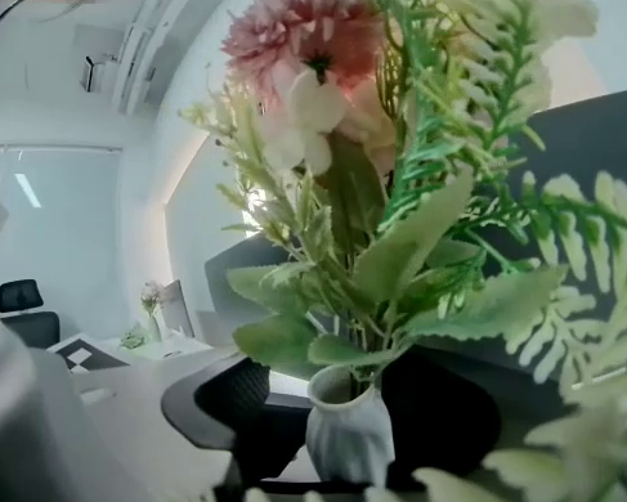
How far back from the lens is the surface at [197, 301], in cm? 105.9 cm
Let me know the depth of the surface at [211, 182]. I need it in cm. 82.8 cm
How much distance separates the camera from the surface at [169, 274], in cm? 145.9 cm
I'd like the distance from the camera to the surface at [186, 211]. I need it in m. 1.080 m
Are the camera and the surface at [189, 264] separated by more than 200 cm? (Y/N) N
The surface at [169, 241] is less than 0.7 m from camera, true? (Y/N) N
